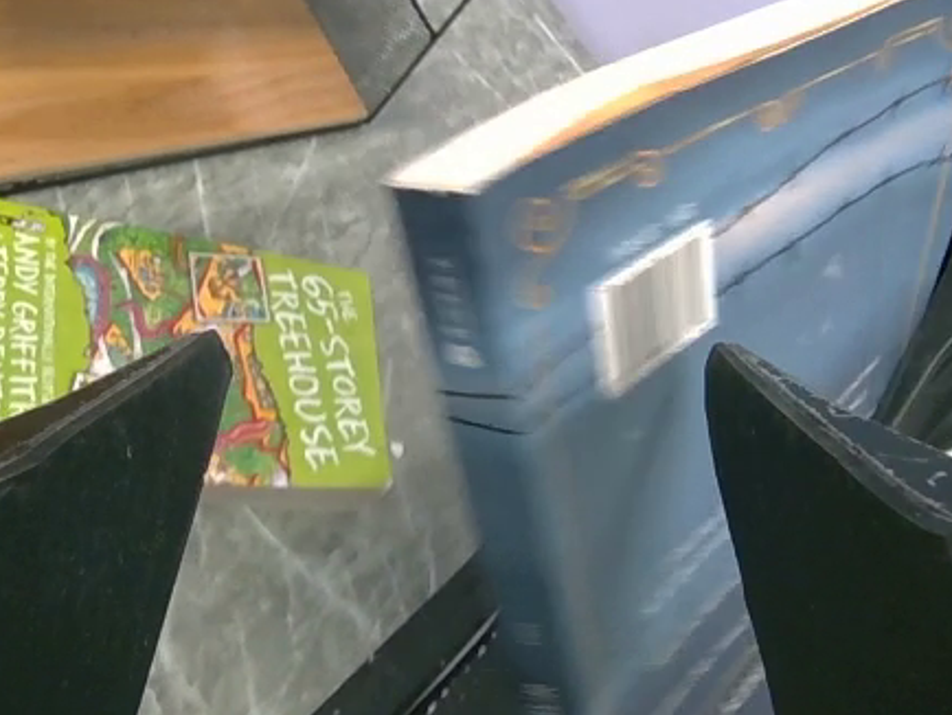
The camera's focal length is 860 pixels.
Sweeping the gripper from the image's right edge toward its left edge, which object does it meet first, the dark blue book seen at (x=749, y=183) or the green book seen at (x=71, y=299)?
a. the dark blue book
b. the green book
a. the dark blue book
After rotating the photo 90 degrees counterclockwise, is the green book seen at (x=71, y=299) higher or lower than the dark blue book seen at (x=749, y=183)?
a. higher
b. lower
b. lower
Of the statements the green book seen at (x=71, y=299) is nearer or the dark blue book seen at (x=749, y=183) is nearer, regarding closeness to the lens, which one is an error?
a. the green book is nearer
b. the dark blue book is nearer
a. the green book is nearer
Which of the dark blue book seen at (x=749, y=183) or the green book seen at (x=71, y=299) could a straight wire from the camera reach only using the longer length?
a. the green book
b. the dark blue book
a. the green book
